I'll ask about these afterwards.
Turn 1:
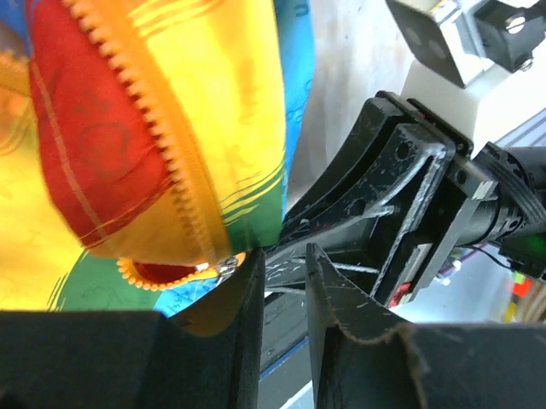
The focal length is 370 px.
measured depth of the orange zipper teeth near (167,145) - 9.7 centimetres
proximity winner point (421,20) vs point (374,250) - point (421,20)
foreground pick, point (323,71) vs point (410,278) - point (410,278)
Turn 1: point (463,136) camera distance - 16.2 centimetres
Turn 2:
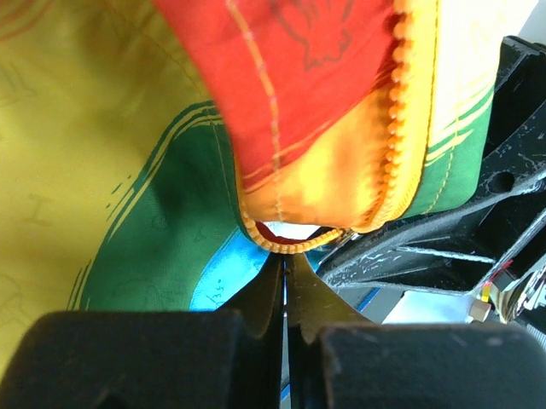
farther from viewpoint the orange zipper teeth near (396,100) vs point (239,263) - point (239,263)
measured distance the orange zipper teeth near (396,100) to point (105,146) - 7.8 centimetres
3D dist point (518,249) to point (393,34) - 13.8 centimetres
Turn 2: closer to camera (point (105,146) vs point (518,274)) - point (105,146)
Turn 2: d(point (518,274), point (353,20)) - 15.6 centimetres
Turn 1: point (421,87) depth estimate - 18.1 centimetres
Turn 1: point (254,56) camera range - 9.9 centimetres
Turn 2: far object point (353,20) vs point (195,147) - point (195,147)
